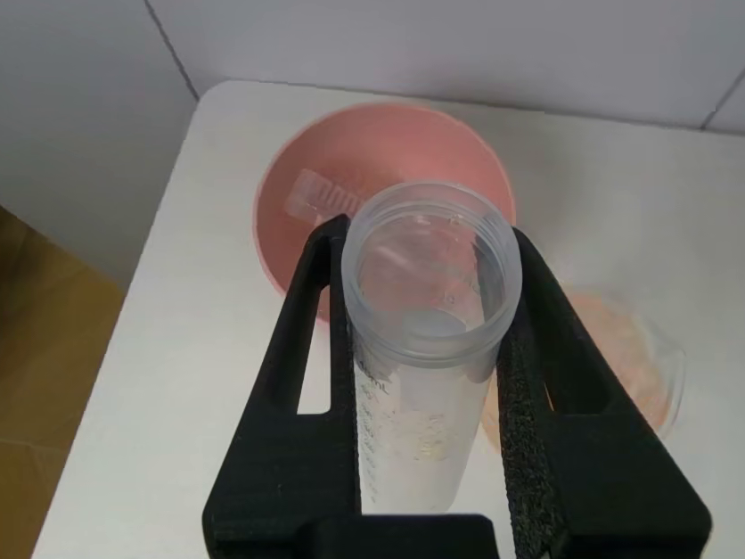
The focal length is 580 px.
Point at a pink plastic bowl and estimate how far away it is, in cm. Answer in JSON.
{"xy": [375, 146], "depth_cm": 37.8}
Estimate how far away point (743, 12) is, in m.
0.325
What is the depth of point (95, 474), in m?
0.361
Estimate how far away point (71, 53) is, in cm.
46.0
